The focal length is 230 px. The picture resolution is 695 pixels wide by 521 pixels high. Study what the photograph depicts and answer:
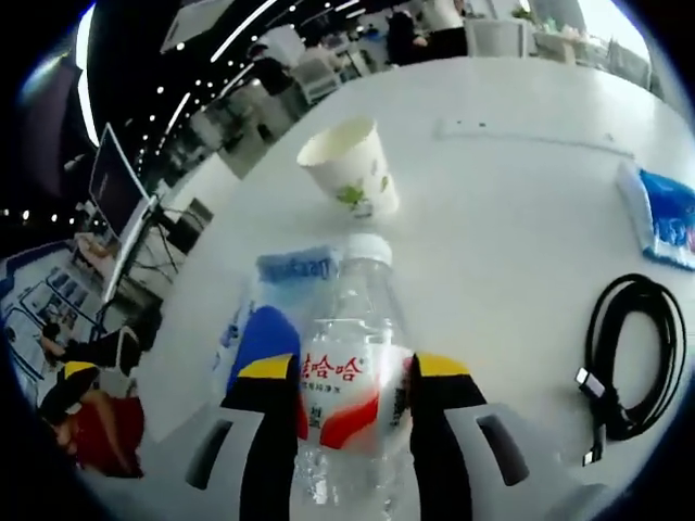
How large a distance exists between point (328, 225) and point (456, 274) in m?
0.14

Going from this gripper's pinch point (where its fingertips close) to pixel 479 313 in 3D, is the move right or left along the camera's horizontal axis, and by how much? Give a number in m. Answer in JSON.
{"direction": "right", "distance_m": 0.066}

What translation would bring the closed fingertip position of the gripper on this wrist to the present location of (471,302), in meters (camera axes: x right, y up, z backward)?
(0.064, 0.026, -0.001)

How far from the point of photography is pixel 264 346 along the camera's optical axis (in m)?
0.16

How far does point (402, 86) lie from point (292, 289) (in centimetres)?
53.1

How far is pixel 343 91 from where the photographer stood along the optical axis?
629 mm

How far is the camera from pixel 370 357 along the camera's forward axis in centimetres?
8.0

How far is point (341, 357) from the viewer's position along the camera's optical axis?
0.08 meters

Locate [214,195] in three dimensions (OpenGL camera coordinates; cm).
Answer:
(-108.1, 47.5, -153.7)

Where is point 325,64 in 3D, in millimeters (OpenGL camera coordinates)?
(-300, 2142, -1901)

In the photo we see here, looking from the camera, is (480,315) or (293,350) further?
(293,350)

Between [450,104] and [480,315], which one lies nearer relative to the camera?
[480,315]

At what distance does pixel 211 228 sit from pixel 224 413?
456 millimetres

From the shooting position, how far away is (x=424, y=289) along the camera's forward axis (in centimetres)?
14.9

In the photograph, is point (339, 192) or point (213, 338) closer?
point (339, 192)

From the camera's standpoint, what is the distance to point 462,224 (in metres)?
0.16

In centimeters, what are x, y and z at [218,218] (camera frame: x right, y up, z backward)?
(-27.9, 7.9, -42.2)

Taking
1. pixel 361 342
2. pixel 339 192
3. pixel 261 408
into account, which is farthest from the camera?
pixel 339 192

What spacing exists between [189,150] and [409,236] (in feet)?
16.82

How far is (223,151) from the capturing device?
12.992ft

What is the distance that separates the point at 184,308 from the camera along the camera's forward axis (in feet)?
0.95

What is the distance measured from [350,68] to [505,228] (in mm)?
3300

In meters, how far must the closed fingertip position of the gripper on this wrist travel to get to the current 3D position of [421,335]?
0.03

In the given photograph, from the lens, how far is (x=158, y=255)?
1.16 metres

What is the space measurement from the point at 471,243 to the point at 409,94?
39.0cm

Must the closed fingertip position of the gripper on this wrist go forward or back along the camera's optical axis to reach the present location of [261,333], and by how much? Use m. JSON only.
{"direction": "forward", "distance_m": 0.044}

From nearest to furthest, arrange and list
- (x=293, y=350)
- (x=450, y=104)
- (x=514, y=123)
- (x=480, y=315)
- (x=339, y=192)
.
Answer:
(x=480, y=315) → (x=293, y=350) → (x=339, y=192) → (x=514, y=123) → (x=450, y=104)
